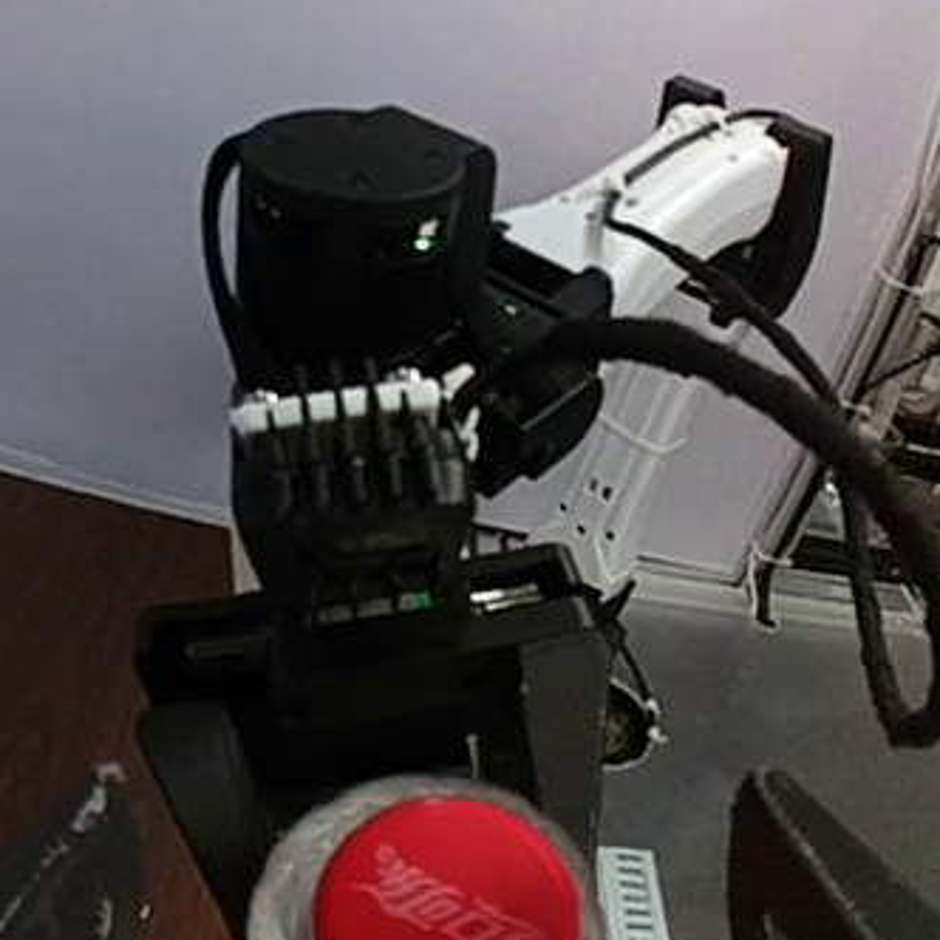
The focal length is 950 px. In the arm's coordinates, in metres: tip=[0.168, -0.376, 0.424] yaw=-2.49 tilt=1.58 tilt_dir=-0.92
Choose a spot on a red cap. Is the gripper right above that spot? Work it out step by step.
Red cap: pixel (448, 890)
Going straight down, the gripper lands at: (437, 823)
Offset right in the image: about 0.002 m
Offset up in the image: about -0.006 m
Image right, in the arm's axes = (cos(yaw), sin(yaw)) = (cos(-2.49), sin(-2.49)) = (-0.795, -0.606)
Image up, in the arm's axes = (-sin(yaw), cos(yaw)) = (0.606, -0.795)
Move = offset right * image right + offset up * image up = 0.002 * (-0.795, -0.606) + (-0.006) * (0.606, -0.795) = (-0.005, 0.004) m
Goal = tip + move = (0.168, -0.376) + (-0.005, 0.004) = (0.163, -0.372) m
Length of the move = sqrt((-0.005)^2 + 0.004^2) = 0.006 m
Lined up (within 0.02 m)? 0.006 < 0.02, so yes
